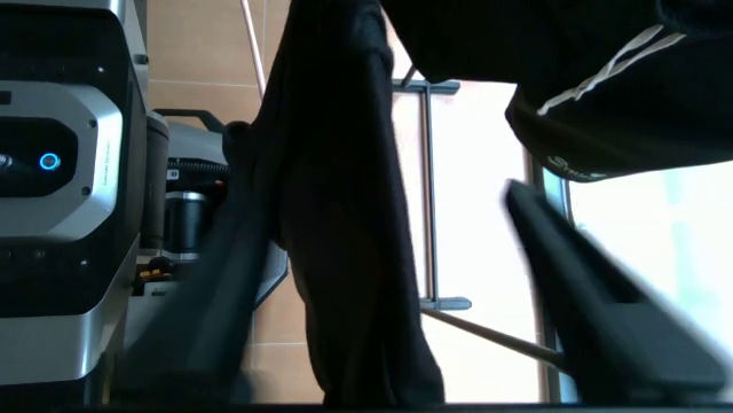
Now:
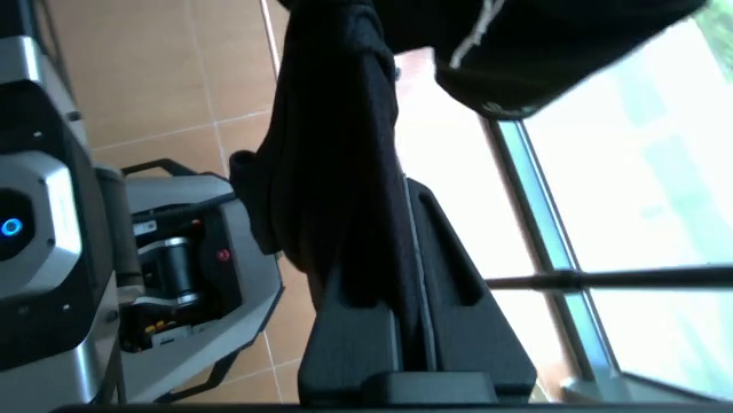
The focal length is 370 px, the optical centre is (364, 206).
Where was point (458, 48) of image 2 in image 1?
[554, 98]
